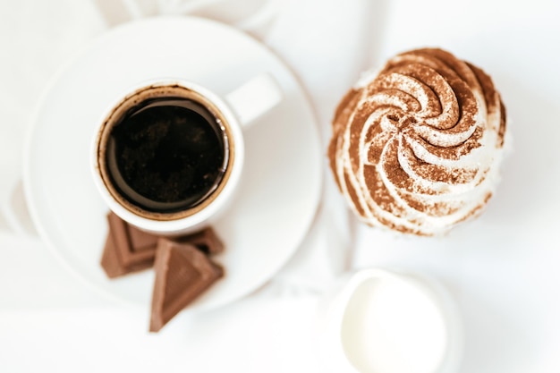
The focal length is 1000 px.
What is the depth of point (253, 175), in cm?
43.6
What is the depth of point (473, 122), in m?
0.38
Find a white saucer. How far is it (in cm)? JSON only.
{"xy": [212, 68], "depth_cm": 43.0}
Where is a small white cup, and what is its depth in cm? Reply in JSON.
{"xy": [223, 122], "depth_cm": 40.0}
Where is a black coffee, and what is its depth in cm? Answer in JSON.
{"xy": [166, 154], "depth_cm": 40.5}
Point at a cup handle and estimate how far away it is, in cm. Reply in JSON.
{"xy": [255, 98], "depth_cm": 39.1}
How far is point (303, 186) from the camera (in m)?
0.43
